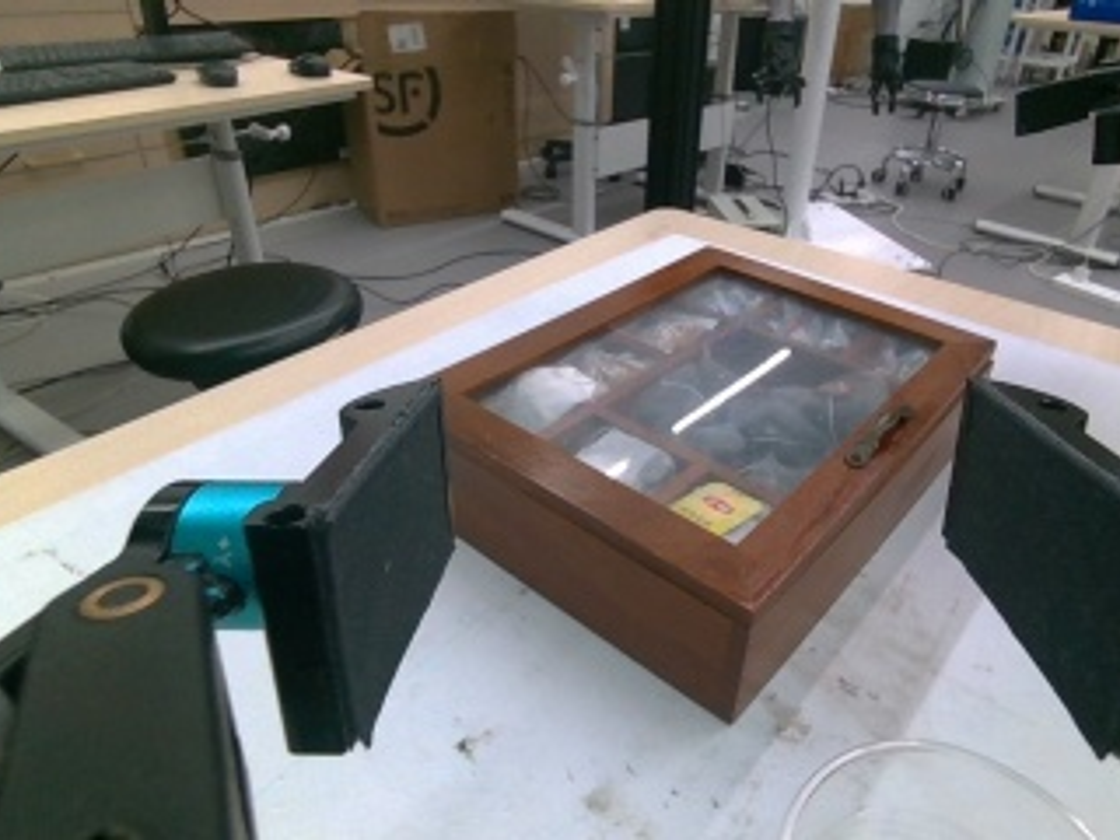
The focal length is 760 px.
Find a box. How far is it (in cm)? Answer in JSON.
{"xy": [687, 481], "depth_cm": 31.6}
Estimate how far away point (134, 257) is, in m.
2.231
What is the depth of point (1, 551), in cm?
33.0
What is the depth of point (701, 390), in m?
0.378
